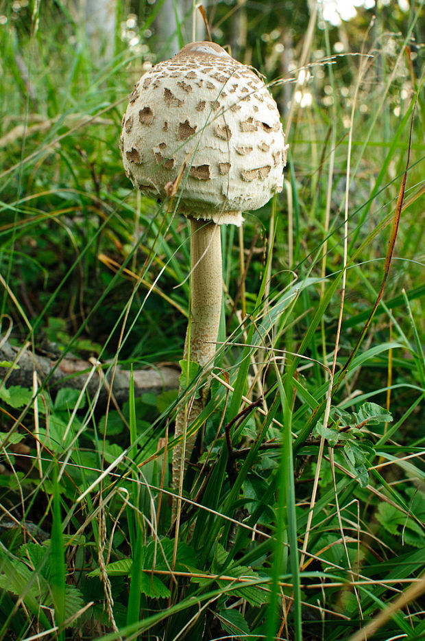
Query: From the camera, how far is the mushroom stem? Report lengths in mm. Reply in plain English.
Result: 285 millimetres or so.
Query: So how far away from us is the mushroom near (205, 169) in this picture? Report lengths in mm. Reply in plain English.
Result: I'd estimate 230 millimetres.
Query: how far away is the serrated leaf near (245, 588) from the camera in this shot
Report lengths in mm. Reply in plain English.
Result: About 209 millimetres.
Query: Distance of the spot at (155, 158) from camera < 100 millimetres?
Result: Nope
